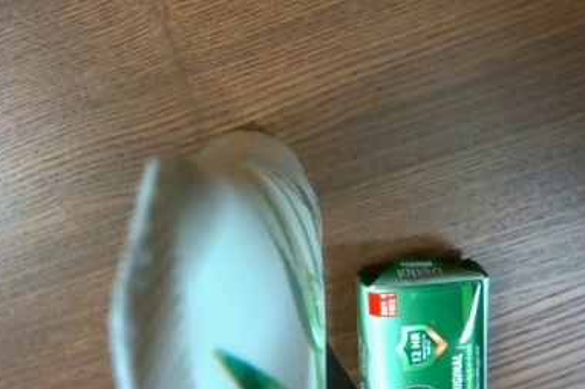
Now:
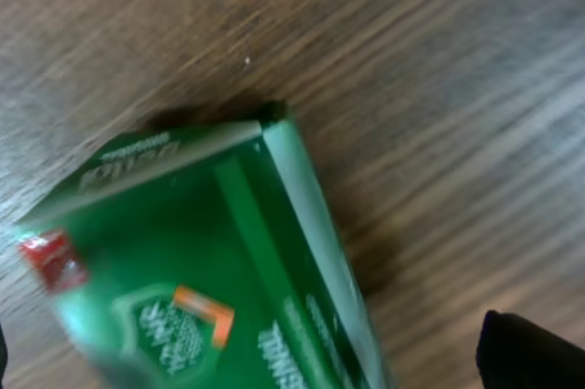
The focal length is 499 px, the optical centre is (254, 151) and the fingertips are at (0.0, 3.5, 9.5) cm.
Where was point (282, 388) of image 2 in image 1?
[452, 382]
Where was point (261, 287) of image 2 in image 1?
[461, 337]
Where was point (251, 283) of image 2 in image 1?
[458, 335]
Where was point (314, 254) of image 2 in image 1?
[484, 330]
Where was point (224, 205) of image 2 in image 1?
[461, 302]
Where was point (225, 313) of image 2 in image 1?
[444, 344]
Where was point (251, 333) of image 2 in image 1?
[450, 354]
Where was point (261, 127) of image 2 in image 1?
[482, 276]
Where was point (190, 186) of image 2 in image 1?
[452, 291]
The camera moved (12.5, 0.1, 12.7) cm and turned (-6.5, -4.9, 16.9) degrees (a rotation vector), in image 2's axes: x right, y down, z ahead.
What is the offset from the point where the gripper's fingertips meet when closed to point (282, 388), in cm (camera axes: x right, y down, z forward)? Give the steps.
In image 1: (452, 382)
Lens distortion: small
Without the rotation = (452, 382) rotated by (6.5, 4.9, -16.9) degrees = (546, 253)
Disparity in x = 546 − 282 = 264 px
Pixels from centre = 546 − 254 = 292 px
Depth = (focal length × move right − pixels from centre × move ahead) / disparity = (499 × 12.5 − 292 × 12.7) / 264 = (6237.5 − 3708.4) / 264 = 2529.1 / 264 = 9.6 cm
Right of the camera = (x − centre x) × depth / focal length = (282 − 254) × 9.6 / 499 = 0.5 cm
Down from the camera = (y − centre y) × depth / focal length = (388 − 151) × 9.6 / 499 = 4.6 cm
Offset = (right, down, depth) − fingertips = (0.5, 4.6, 9.6) − (0.0, 3.5, 9.5) = (0.5, 1.1, 0.1) cm
Is that point where the fingertips would close? maybe
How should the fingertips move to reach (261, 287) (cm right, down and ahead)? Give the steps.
In image 1: (461, 337)
Lens distortion: small
Without the rotation = (461, 337) rotated by (6.5, 4.9, -16.9) degrees = (544, 208)
Disparity in x = 544 − 261 = 283 px
Pixels from centre = 544 − 254 = 290 px
Depth = (focal length × move right − pixels from centre × move ahead) / disparity = (499 × 12.5 − 290 × 12.7) / 283 = (6237.5 − 3683) / 283 = 2554.5 / 283 = 9.0 cm
Right of the camera = (x − centre x) × depth / focal length = (261 − 254) × 9.0 / 499 = 0.1 cm
Down from the camera = (y − centre y) × depth / focal length = (287 − 151) × 9.0 / 499 = 2.5 cm
Offset = (right, down, depth) − fingertips = (0.1, 2.5, 9.0) − (0.0, 3.5, 9.5) = (0.1, -1.0, -0.5) cm
Is that point where the fingertips would close? maybe
